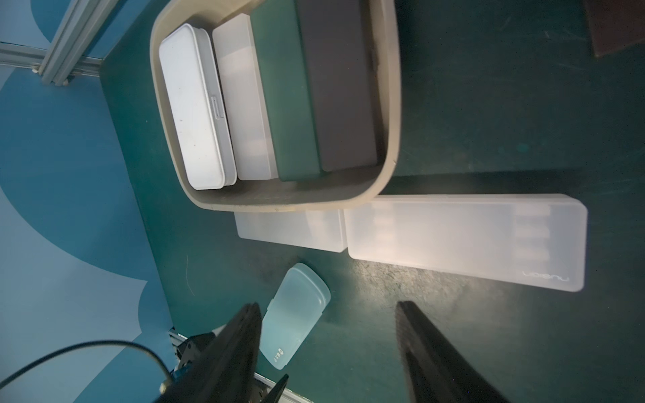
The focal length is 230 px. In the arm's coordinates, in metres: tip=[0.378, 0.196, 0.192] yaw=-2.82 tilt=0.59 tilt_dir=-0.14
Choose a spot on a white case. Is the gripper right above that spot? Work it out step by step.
White case: at (186, 59)
Where the gripper would land: (408, 219)
Gap right in the picture: about -0.275 m
Gap up in the picture: about 0.165 m
Picture right, in the arm's axes = (cos(yaw), sin(yaw)) = (cos(-2.82), sin(-2.82)) = (-0.949, -0.316)
Picture up, in the arm's axes = (-sin(yaw), cos(yaw)) = (0.316, -0.949)
Move = gap right * picture right + gap up * picture up = -0.275 * (-0.949, -0.316) + 0.165 * (0.316, -0.949) = (0.313, -0.070) m
Goal = tip + move = (0.378, 0.196) + (0.313, -0.070) = (0.691, 0.126) m
Distance to move = sqrt(0.313^2 + (-0.070)^2) = 0.321 m
Lined up (within 0.02 m)? 0.321 >= 0.02, so no
